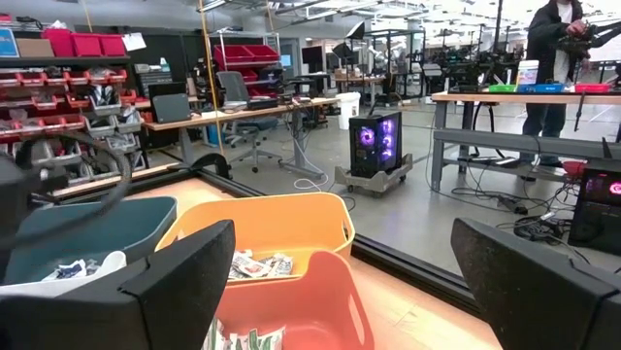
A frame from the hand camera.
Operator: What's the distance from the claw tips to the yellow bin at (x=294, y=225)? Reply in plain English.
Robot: The separation between the fingertips and the yellow bin at (x=294, y=225) measures 34.0 cm.
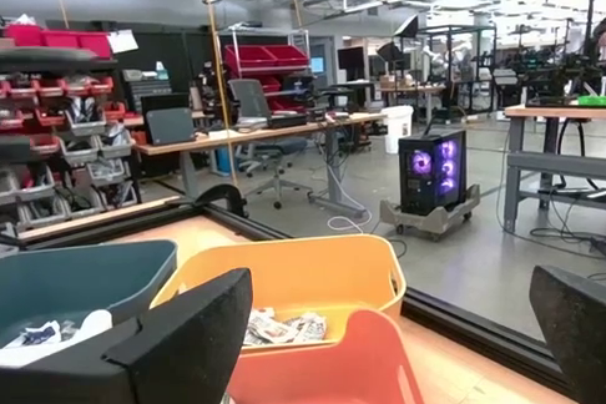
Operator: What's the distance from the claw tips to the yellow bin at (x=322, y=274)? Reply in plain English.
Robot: The separation between the fingertips and the yellow bin at (x=322, y=274) measures 34.0 cm.
